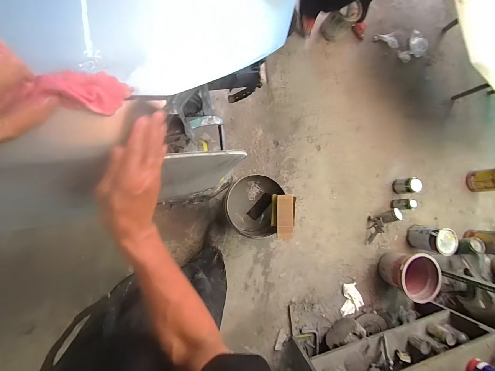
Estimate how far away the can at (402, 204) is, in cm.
160.5
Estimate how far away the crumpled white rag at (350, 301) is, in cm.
150.6
